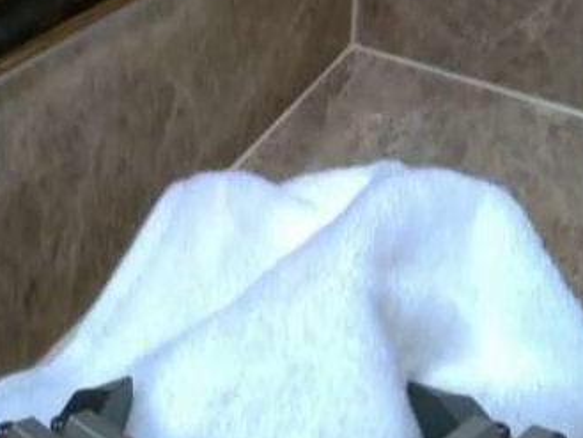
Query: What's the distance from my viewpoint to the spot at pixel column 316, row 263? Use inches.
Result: Approx. 8 inches.
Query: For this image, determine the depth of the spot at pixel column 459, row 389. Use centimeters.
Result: Approx. 21 centimeters.
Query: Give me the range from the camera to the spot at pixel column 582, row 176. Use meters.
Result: Approx. 0.42 meters.
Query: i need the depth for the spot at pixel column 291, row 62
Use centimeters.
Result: Approx. 46 centimeters.
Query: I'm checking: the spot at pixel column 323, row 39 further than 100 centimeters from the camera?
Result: No.
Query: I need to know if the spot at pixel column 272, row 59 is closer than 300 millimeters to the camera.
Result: No.
